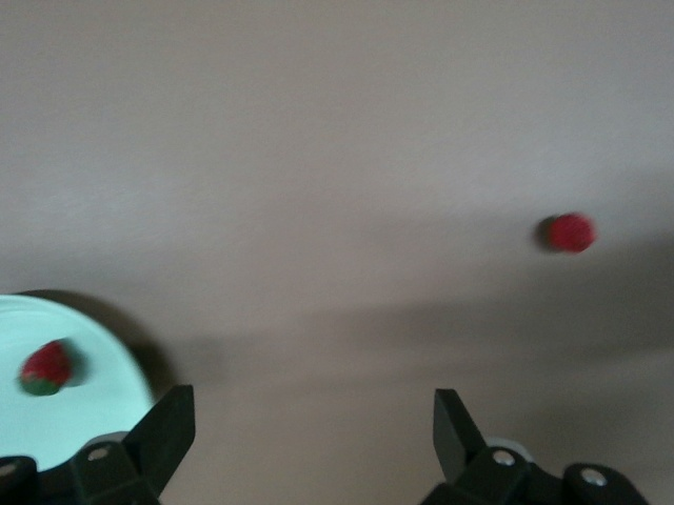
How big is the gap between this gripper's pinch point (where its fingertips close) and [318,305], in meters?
0.16

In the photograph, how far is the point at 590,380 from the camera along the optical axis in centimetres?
34.0

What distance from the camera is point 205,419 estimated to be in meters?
0.32

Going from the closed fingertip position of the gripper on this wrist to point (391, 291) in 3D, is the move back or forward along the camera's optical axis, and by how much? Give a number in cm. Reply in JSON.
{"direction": "forward", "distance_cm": 15.7}

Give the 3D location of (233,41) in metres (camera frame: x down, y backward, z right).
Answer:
(-0.158, -0.297, -0.078)

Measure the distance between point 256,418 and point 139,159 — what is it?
218mm

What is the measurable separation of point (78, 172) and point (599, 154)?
1.317ft

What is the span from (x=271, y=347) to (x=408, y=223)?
144 millimetres

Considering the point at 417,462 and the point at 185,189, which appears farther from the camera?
the point at 417,462

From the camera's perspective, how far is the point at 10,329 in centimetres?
29.7

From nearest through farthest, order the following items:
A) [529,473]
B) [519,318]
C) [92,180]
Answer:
[529,473]
[92,180]
[519,318]

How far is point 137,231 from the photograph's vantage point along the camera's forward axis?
0.30 meters

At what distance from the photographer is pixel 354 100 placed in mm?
306

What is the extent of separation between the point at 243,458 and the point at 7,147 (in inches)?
11.53

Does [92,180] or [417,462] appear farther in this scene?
[417,462]

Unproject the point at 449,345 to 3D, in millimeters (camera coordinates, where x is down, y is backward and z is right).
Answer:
(71, -328, 88)

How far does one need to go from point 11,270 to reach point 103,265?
2.65 inches

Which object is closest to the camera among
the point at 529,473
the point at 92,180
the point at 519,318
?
the point at 529,473

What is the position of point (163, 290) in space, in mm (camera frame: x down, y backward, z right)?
(26, -310, -134)

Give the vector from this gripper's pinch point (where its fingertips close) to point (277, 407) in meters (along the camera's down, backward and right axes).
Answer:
(0.058, -0.159, -0.040)

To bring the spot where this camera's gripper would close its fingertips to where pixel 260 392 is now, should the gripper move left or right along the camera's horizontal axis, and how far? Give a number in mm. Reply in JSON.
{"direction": "left", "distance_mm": 53}

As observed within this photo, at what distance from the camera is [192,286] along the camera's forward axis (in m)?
0.31

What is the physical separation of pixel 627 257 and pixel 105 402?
427mm

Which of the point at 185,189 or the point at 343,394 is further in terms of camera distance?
the point at 343,394

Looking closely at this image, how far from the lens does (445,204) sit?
0.32 meters

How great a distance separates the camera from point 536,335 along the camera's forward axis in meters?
0.33

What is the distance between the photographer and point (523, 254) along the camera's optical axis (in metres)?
0.33
